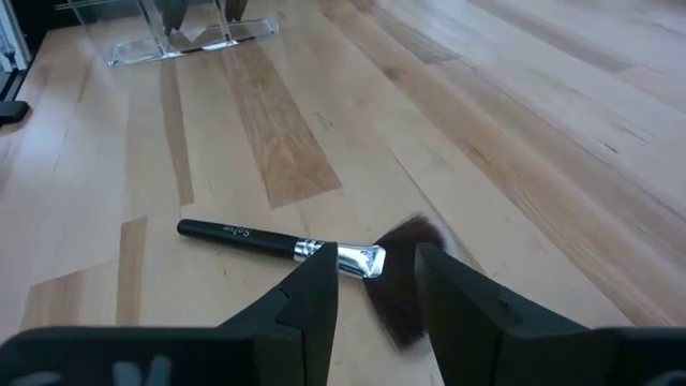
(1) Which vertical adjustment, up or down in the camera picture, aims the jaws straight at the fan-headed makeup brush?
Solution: Down
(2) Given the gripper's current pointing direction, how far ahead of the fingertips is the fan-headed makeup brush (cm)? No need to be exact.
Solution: 5 cm
